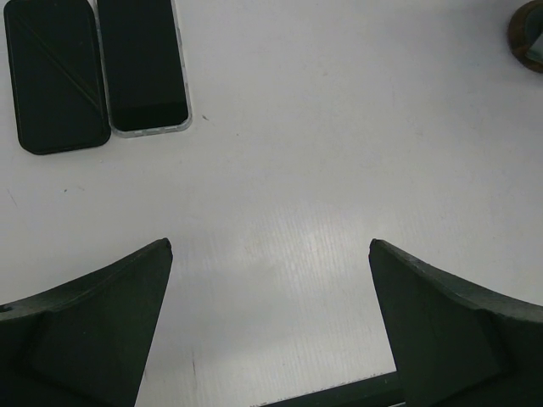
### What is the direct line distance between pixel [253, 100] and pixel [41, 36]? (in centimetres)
20.1 cm

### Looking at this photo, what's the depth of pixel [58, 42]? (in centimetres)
30.3 cm

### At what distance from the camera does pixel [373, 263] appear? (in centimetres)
14.5 cm

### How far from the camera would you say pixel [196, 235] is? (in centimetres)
30.5 cm

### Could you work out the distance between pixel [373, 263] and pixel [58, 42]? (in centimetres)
33.9 cm

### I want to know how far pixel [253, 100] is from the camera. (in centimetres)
33.2 cm

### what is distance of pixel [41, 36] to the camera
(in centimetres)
30.2 cm

